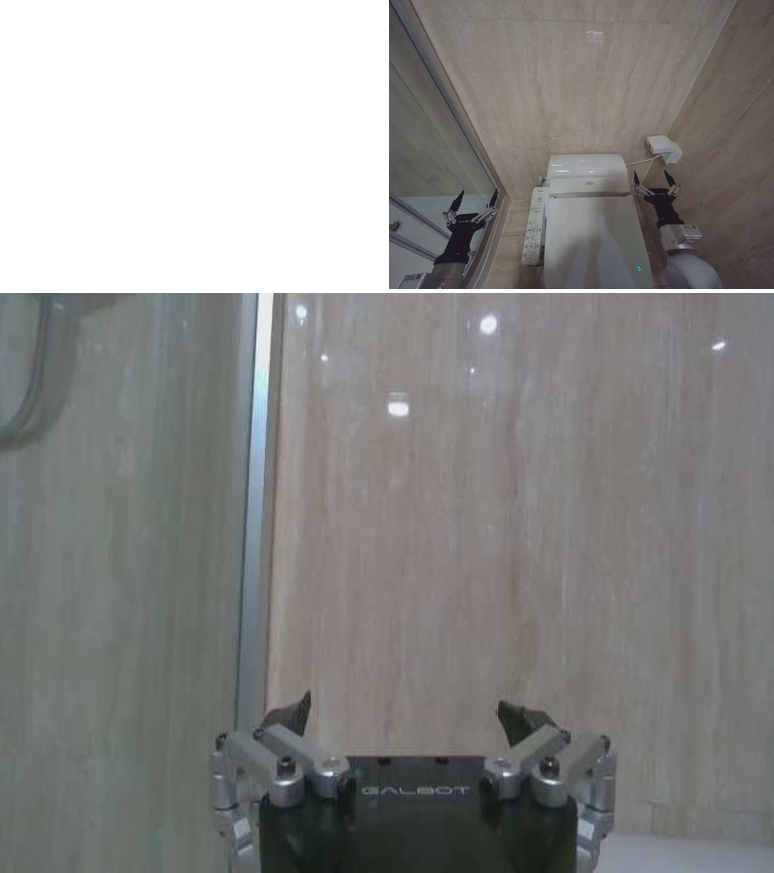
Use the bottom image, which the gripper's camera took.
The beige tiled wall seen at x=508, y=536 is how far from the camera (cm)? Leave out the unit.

57.8

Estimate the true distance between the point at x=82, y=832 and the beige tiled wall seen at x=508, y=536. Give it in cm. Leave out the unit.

68.1

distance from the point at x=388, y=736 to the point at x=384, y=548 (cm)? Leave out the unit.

20.0

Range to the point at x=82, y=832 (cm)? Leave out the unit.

55.0

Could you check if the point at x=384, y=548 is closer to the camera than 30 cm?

no

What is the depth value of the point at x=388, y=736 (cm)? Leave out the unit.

55.1

